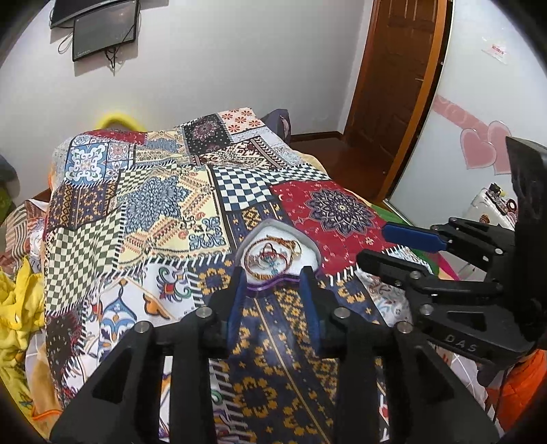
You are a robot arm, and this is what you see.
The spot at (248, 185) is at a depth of 367 millimeters.
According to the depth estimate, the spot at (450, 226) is 130 millimeters from the camera.
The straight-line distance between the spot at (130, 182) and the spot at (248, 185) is 293 millimeters.
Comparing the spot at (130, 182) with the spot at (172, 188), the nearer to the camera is the spot at (172, 188).
